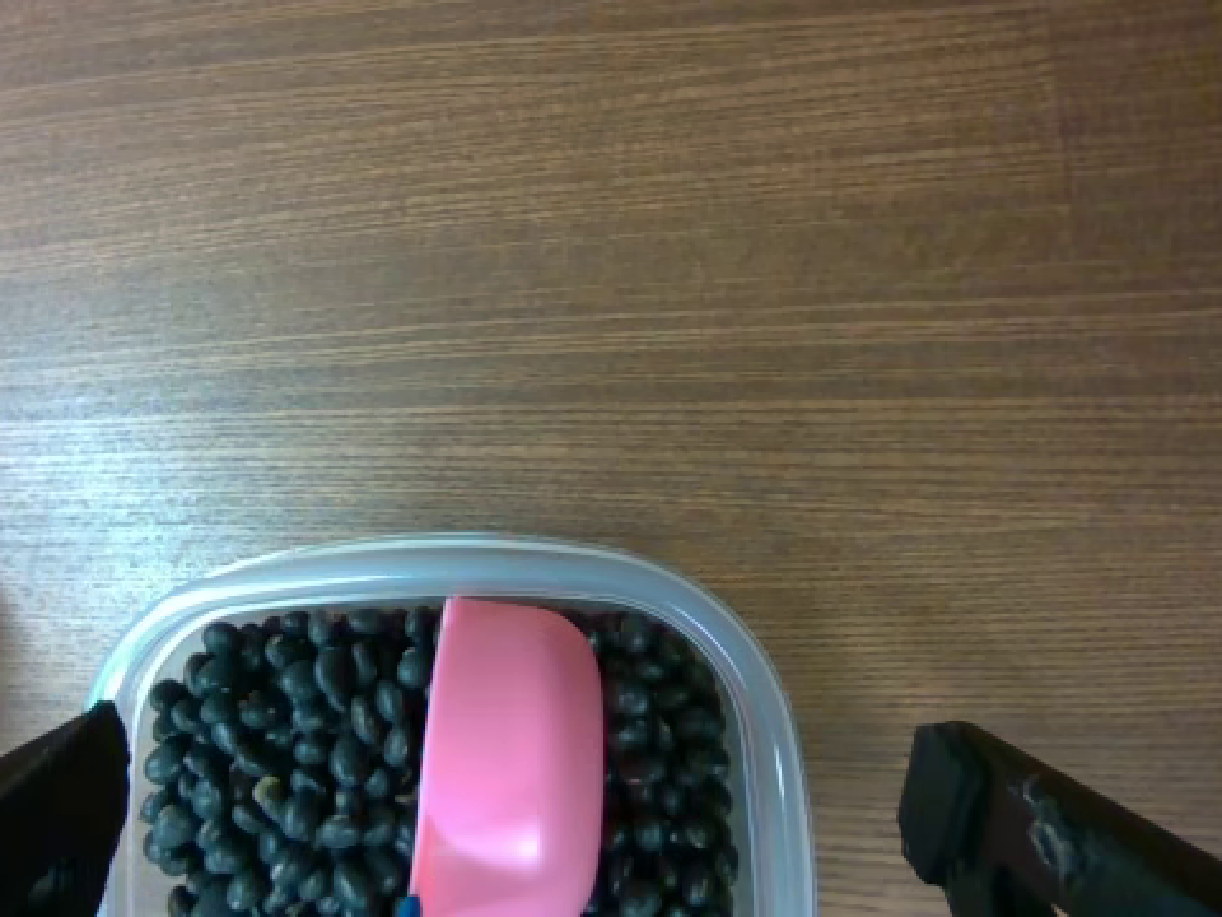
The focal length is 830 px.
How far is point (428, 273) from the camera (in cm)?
26.8
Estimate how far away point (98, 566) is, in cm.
28.0
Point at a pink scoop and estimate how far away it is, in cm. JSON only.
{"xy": [512, 780], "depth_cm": 15.3}
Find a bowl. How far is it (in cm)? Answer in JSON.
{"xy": [416, 569], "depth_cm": 18.0}
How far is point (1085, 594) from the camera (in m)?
0.21
